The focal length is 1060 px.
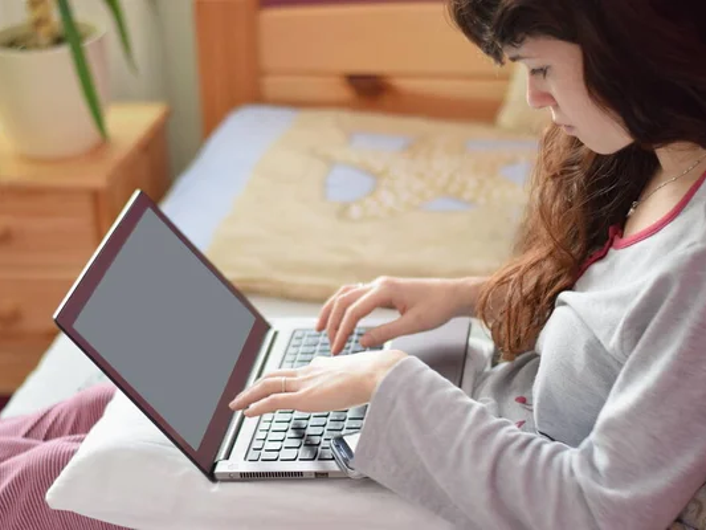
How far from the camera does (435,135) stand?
2.16 meters

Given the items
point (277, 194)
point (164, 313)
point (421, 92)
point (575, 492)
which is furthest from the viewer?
point (421, 92)

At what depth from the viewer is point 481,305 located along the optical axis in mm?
1185

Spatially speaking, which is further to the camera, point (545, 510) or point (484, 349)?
point (484, 349)

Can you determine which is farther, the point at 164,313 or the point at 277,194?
the point at 277,194

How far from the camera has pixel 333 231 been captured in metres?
1.80

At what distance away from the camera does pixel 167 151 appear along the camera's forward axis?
2.49m

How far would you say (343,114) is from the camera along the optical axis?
2277mm

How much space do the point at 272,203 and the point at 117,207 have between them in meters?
0.38

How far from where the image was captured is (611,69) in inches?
32.0

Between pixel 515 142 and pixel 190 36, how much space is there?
90cm

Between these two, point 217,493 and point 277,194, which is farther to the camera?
point 277,194

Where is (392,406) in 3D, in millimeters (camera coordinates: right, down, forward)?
(36, 128, 960)

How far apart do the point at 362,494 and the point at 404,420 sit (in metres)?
0.09

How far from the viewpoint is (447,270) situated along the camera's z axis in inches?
64.8

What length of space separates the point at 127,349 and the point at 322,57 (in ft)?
4.85

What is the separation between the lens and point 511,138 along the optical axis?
2138 mm

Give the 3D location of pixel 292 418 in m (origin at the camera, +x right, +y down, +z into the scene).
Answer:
(-0.06, 0.16, 1.10)

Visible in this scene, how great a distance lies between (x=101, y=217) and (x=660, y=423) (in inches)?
57.8

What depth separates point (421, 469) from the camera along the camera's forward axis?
96cm

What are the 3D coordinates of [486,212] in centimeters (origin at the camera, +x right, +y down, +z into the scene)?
(23, -9, 182)

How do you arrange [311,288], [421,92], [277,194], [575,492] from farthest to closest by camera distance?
[421,92] → [277,194] → [311,288] → [575,492]

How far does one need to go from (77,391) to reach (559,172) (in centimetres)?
76
